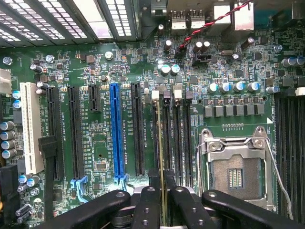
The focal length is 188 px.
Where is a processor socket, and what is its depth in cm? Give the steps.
Pixel: (234, 172)
Endpoints: (205, 171), (272, 166)
Span in the image = sqrt((272 - 205)^2 + (171 - 166)^2) = 67 px
Physical span: about 6.8 cm
Depth = focal length * physical span / span in the image = 188 * 6.8 / 67 = 19.1 cm
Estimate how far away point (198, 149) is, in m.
0.19
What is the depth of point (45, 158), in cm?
16.3
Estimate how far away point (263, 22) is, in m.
0.18
